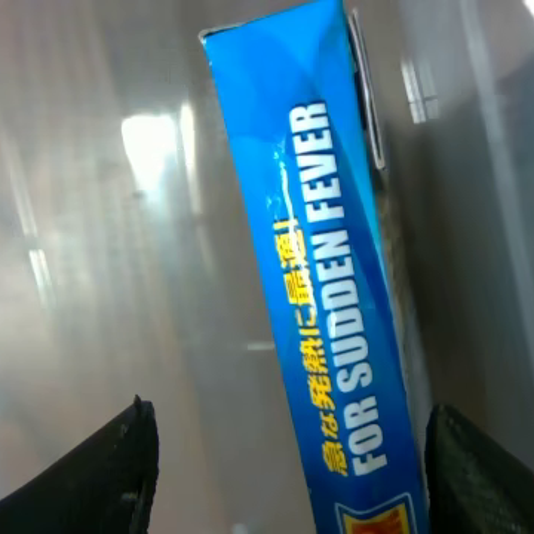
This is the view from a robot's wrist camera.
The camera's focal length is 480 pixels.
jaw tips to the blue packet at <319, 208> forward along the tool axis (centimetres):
0.7
